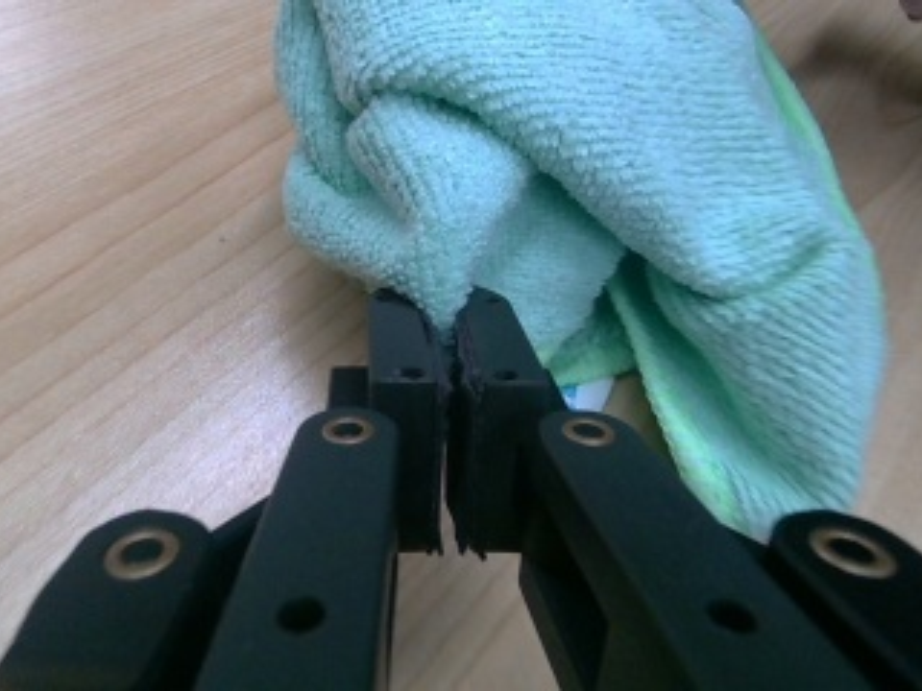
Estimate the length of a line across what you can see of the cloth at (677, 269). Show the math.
Physical span: about 8.7 cm
Edge pixels: (344, 269), (877, 269)
Span in the image = 877 - 344 = 533 px
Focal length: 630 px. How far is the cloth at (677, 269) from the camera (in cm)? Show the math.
Depth = focal length * physical span / span in the image = 630 * 8.7 / 533 = 10.3 cm
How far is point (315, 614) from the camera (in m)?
0.052
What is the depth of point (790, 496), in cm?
10.4
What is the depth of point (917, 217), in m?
0.180
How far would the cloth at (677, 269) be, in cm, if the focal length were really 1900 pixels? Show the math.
Depth = focal length * physical span / span in the image = 1900 * 8.7 / 533 = 31.0 cm
